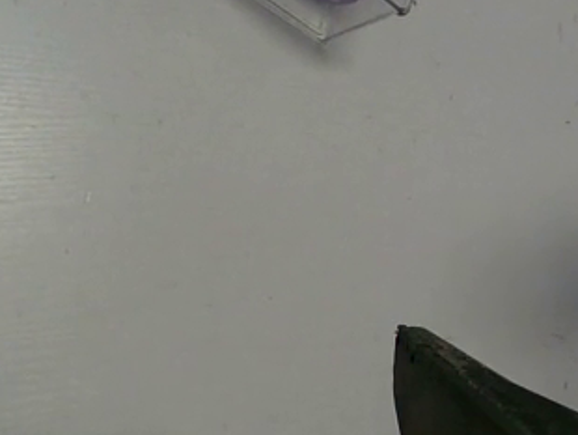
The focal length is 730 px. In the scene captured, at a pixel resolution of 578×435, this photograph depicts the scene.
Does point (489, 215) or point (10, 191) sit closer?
point (10, 191)

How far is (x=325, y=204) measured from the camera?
1.410 ft

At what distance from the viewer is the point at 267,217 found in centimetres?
40.5

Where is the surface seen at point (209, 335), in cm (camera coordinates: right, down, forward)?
(-4.1, 6.1, 37.5)

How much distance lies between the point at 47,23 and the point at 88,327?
0.145 m

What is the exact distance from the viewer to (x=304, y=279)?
415mm

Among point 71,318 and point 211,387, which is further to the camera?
point 211,387

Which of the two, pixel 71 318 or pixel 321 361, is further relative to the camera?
pixel 321 361

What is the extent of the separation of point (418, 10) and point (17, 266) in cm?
31.2

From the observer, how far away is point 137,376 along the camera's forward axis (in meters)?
0.348

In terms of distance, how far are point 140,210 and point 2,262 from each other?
0.241 ft

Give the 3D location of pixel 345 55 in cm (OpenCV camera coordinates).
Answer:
(3.3, -9.7, 45.3)

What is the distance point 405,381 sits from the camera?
0.457 feet

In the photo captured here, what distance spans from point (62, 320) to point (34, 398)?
0.037 m

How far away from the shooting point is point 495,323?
0.508 meters

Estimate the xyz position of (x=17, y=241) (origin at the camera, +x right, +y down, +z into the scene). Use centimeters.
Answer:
(-12.3, 1.1, 32.0)

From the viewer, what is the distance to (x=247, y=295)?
1.283ft

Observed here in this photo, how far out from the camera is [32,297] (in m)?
0.321

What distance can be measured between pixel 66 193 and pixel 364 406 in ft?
0.704

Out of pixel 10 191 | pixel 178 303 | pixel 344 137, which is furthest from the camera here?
pixel 344 137

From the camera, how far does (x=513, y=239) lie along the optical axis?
0.528m

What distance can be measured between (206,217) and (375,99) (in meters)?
0.145

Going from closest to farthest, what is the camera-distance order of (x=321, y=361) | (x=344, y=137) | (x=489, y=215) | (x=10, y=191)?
(x=10, y=191), (x=321, y=361), (x=344, y=137), (x=489, y=215)
